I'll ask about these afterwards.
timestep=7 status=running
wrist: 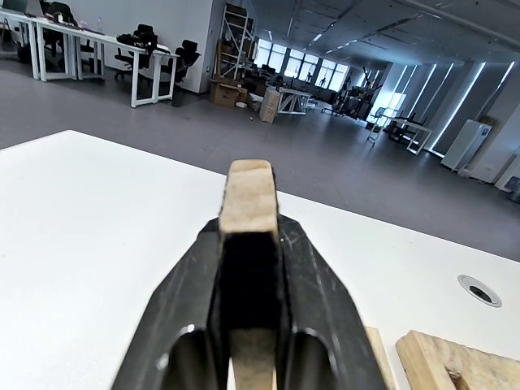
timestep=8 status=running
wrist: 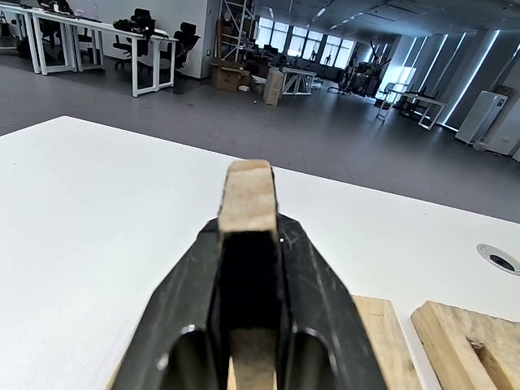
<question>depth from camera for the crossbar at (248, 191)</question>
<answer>7.1 cm</answer>
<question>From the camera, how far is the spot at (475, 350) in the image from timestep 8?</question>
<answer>17.5 cm</answer>
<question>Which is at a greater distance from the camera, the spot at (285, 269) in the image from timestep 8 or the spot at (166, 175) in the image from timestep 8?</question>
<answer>The spot at (166, 175) in the image from timestep 8</answer>
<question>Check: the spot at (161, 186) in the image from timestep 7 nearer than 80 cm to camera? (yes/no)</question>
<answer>Yes</answer>
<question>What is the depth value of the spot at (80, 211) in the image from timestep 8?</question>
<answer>23.7 cm</answer>
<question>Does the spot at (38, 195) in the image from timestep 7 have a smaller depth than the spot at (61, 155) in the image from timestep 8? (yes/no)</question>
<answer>Yes</answer>
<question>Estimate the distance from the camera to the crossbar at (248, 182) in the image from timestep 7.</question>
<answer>7.5 cm</answer>
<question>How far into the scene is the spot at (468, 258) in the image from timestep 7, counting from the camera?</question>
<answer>42.1 cm</answer>
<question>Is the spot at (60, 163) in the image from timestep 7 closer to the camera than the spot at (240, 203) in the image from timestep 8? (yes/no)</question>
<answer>No</answer>
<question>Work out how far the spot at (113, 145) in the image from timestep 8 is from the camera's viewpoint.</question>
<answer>35.8 cm</answer>
